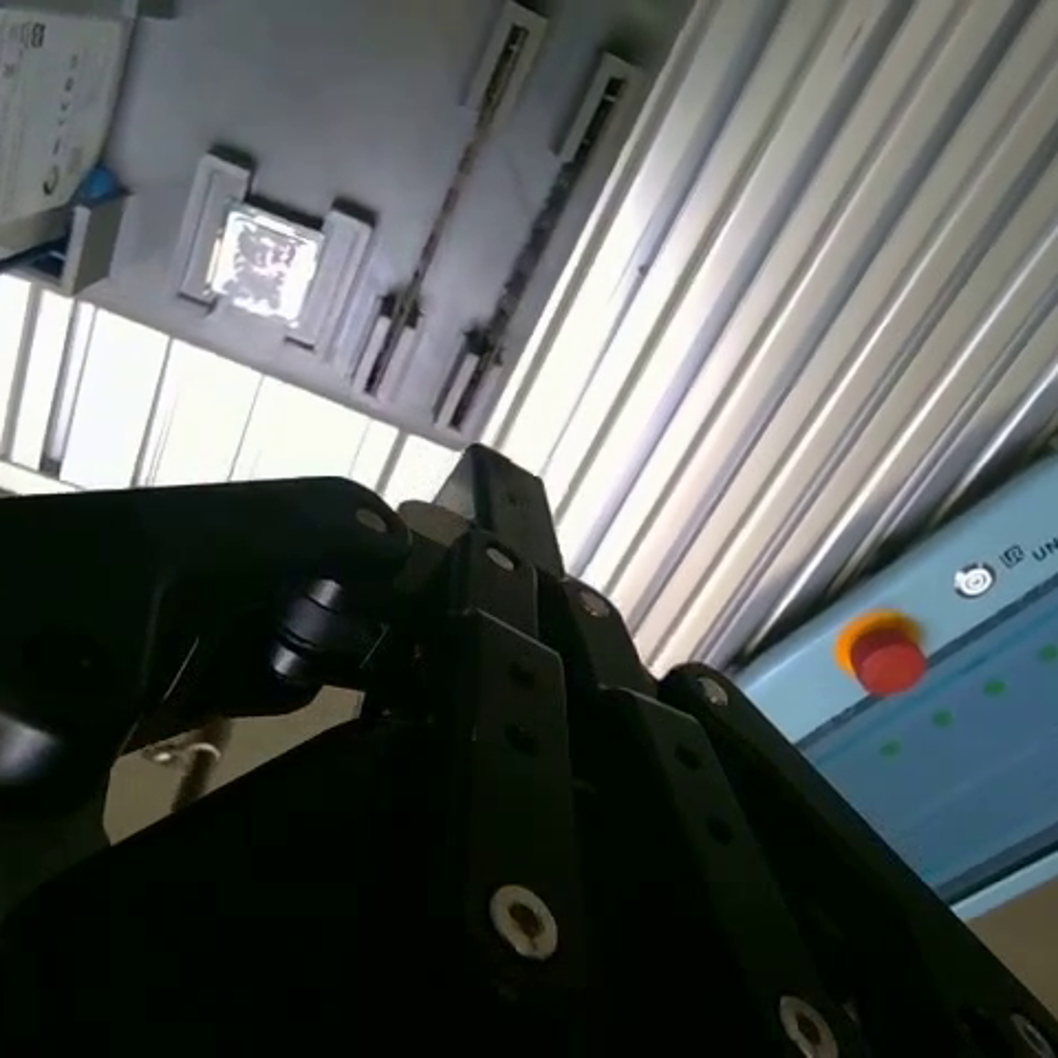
Looking at the picture, what's the actual width of the square silver processor chip at pixel x=270, y=254, in metres? No need to be exact.

0.04m

What's the camera depth reading for the square silver processor chip at pixel x=270, y=254, in metres? No need to be exact.

0.32m

